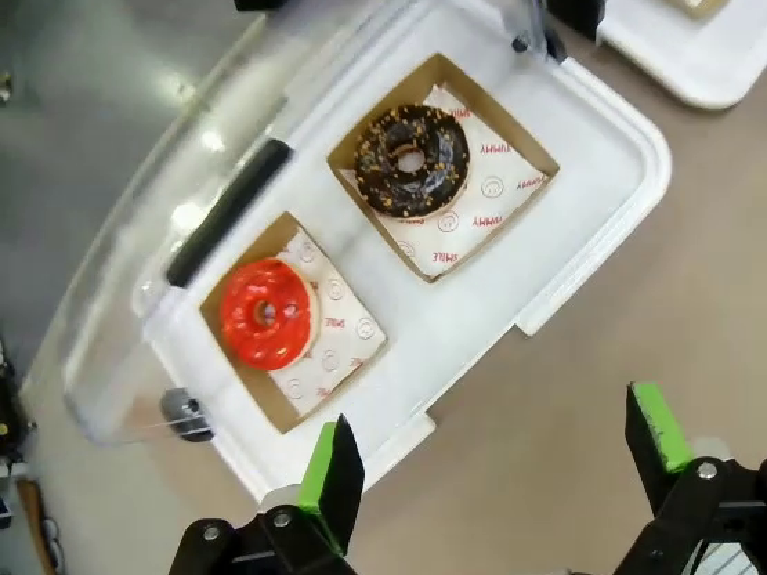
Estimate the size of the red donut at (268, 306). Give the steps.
True span: about 8.6 cm
Edge pixels: (244, 265), (292, 362)
Apparent span = sqrt((292 - 244)^2 + (362 - 265)^2) = 108 px
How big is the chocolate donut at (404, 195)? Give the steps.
True span: about 8.8 cm
Edge pixels: (355, 161), (469, 161)
Apparent span = 469 - 355 = 114 px
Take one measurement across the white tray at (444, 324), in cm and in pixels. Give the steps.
True span: about 22.6 cm
Edge pixels: (294, 159), (490, 346)
Apparent span = sqrt((490 - 294)^2 + (346 - 159)^2) = 271 px
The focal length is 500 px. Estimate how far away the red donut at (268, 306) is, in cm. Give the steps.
Distance = focal length * true span / apparent span = 500 * 8.6 / 108 = 39.8 cm
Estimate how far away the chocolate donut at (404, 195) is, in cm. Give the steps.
Distance = focal length * true span / apparent span = 500 * 8.8 / 114 = 38.6 cm
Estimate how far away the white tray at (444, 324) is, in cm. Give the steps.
Distance = focal length * true span / apparent span = 500 * 22.6 / 271 = 41.7 cm
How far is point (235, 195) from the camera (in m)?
0.397
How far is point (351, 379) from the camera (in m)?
0.382
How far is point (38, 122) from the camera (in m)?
1.473
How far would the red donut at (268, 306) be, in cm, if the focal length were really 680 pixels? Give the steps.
Distance = focal length * true span / apparent span = 680 * 8.6 / 108 = 54.1 cm
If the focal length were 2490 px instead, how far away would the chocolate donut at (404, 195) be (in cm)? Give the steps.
Distance = focal length * true span / apparent span = 2490 * 8.8 / 114 = 192.2 cm
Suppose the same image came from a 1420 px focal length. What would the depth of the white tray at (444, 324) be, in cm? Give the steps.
Distance = focal length * true span / apparent span = 1420 * 22.6 / 271 = 118.4 cm
